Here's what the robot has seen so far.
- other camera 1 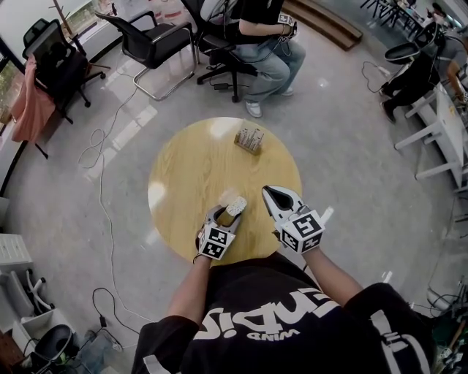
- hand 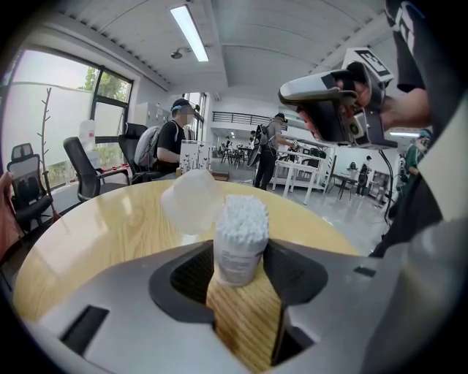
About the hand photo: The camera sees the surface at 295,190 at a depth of 9.6 ft.
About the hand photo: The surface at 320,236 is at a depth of 0.6 ft.
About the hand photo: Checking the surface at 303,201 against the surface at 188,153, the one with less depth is the surface at 188,153.
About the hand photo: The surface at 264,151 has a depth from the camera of 6.6 ft.
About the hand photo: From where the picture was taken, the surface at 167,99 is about 8.7 ft away.
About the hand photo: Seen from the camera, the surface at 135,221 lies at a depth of 0.5 ft.
